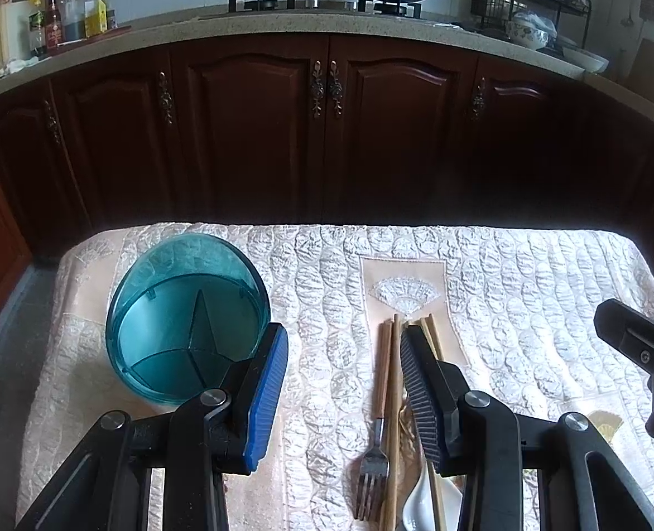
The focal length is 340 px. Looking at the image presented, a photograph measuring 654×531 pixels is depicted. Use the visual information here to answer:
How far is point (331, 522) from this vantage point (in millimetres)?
208

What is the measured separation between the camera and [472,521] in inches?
1.76

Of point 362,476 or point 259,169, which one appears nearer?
point 362,476

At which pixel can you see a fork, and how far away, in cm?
[371, 469], 24.1 cm

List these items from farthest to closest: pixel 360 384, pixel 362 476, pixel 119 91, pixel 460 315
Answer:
pixel 119 91 → pixel 460 315 → pixel 360 384 → pixel 362 476

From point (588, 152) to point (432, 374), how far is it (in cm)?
109.6

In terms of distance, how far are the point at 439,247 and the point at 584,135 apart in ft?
2.811

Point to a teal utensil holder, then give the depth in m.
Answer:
(185,318), 0.245 m

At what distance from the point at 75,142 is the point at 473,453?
1.114 meters

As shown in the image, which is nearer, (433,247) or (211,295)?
(211,295)

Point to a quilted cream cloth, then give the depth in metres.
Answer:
(541, 291), 0.371 metres

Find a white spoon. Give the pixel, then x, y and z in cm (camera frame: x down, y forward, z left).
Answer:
(423, 506), at (19.1, 21.4, -7.3)

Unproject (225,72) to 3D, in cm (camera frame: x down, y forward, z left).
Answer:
(-46.7, 71.9, 25.4)

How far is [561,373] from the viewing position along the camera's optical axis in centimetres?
29.8

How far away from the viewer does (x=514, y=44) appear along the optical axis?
685 millimetres

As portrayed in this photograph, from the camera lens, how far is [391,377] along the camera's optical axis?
0.305 meters

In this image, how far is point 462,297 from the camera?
0.369 m

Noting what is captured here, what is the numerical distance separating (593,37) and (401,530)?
5.547 feet

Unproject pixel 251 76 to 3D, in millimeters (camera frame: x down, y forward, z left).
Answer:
(-458, 735, 187)

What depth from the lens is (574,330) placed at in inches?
13.30

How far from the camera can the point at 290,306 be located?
1.166ft
